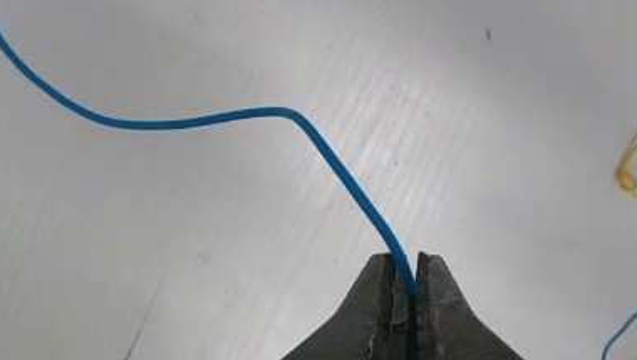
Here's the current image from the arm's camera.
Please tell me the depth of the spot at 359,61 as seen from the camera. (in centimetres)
32.4 centimetres
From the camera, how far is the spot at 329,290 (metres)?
0.344 metres
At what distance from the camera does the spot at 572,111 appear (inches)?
13.3 inches
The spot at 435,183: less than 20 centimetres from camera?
No
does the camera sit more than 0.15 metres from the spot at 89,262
Yes
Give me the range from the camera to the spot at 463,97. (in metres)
0.332 metres
